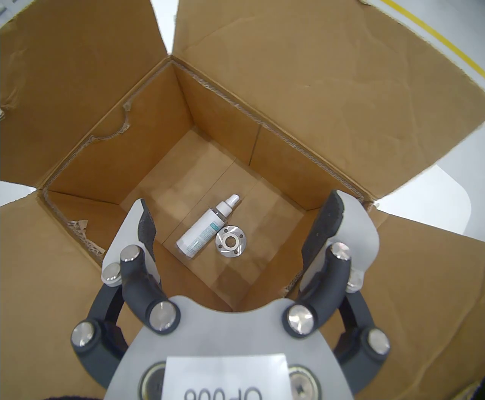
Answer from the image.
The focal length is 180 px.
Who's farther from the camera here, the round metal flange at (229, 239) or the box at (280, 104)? the round metal flange
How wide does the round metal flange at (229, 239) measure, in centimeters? 5.4 centimeters
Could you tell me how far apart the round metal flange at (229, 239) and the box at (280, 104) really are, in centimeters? 23.1 centimeters
